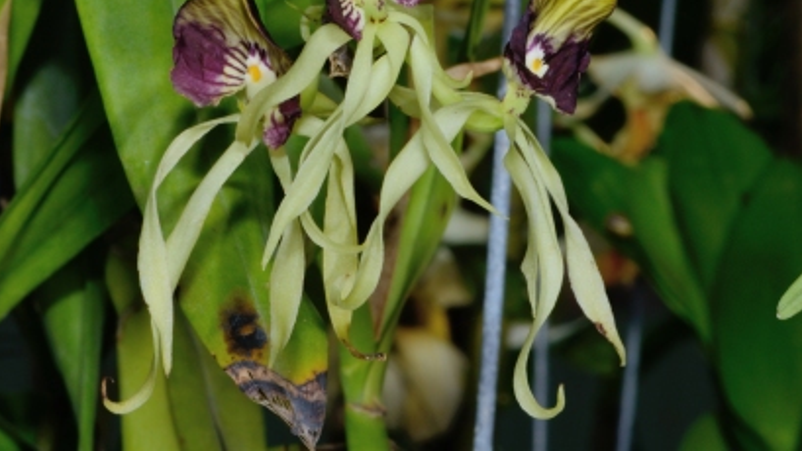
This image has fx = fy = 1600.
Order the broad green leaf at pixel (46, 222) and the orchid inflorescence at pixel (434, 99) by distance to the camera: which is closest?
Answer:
The orchid inflorescence.
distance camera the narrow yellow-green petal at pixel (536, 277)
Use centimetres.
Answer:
34 cm.
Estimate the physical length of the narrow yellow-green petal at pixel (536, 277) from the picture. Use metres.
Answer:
0.05 m.
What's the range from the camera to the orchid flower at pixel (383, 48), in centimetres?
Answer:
33 cm.
